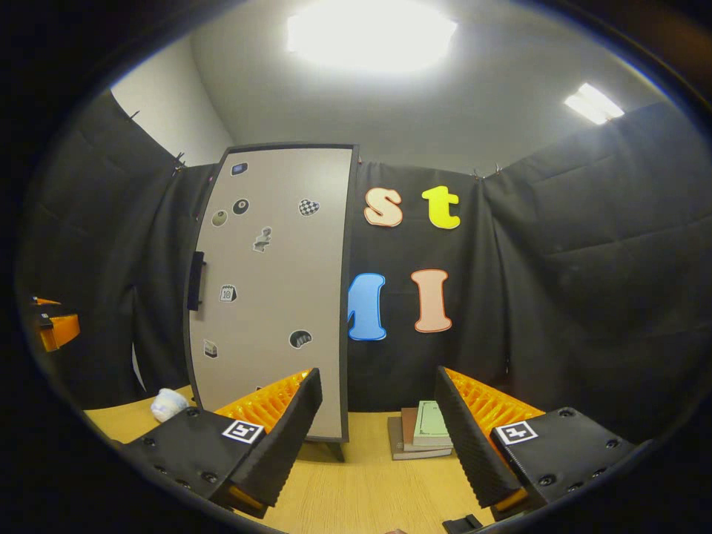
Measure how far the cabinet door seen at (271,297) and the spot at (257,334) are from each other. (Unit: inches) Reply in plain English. ~3.8 in
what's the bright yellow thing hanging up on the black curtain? a letter t
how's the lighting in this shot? bright, with glaring overhead lights
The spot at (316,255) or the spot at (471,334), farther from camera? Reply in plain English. The spot at (471,334) is the farther one.
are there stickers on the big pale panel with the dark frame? yes, there are several stickers on it.
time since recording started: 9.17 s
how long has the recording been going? it's been going for 9.17 seconds.
